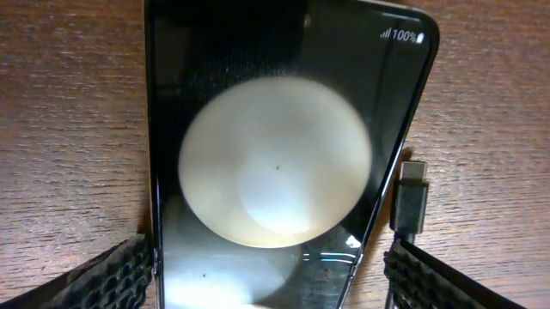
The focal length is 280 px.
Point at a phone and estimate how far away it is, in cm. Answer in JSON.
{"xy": [356, 45], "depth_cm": 7.1}
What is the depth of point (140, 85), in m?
0.07
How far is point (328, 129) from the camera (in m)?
0.08
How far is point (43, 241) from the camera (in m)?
0.09
